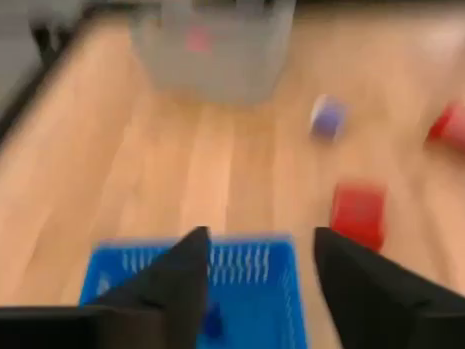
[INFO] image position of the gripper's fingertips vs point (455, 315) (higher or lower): higher
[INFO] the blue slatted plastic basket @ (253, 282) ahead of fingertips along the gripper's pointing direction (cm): 12.6
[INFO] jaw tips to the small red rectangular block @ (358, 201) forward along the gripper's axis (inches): 6.7
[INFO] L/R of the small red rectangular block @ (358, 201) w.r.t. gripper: right
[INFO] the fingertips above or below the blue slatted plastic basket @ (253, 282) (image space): above
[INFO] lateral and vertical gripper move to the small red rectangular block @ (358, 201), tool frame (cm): 10.4 to the right; 6.1 down
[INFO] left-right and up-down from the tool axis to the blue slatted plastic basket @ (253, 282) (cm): 0.8 to the right; 11.4 down
